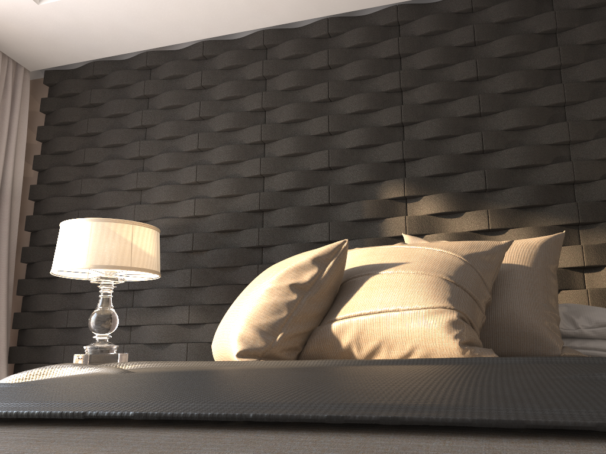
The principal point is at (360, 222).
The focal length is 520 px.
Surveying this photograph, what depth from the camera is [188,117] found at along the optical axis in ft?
10.2

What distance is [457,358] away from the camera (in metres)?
1.11

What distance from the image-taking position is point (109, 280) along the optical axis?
2.38 metres

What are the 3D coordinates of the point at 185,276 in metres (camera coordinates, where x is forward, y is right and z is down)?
(2.86, -0.96, 0.30)

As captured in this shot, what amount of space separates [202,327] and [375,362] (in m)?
1.89

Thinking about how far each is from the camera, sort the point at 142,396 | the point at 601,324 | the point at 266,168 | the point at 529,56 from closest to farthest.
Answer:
the point at 142,396
the point at 601,324
the point at 529,56
the point at 266,168

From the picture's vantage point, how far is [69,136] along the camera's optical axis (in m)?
3.34

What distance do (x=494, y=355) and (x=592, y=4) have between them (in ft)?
6.66

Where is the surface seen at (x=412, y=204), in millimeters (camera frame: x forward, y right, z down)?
(2639, 266, -89)

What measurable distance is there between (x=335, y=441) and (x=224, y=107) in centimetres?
278

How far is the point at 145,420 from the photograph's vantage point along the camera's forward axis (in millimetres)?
674

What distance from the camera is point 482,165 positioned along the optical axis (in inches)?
102

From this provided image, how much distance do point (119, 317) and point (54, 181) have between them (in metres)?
1.02

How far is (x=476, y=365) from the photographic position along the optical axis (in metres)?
1.04

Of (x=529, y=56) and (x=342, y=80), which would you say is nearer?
(x=529, y=56)

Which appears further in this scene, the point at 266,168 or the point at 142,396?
the point at 266,168

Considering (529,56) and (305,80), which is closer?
(529,56)

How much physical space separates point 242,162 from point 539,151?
1585mm

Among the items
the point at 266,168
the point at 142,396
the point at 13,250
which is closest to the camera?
the point at 142,396

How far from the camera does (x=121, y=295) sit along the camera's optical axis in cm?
298

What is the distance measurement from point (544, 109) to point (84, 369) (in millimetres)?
2223

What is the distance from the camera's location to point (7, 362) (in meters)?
3.05

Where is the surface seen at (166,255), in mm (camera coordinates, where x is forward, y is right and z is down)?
(2916, -1085, 190)
